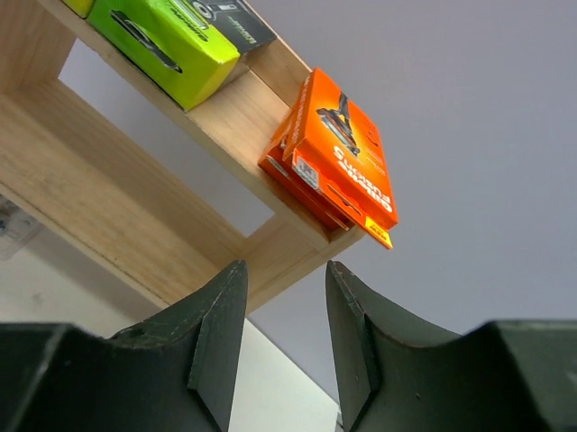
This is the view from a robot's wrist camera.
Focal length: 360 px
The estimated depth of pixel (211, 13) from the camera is 30.7 centimeters.
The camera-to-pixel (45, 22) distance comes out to 39.9 centimeters.
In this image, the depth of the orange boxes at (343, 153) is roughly 27.5 centimeters.
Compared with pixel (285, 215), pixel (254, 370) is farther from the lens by 39.8 centimeters.
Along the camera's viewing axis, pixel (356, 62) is 50.7 centimeters out.
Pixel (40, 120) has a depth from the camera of 44.7 centimeters.
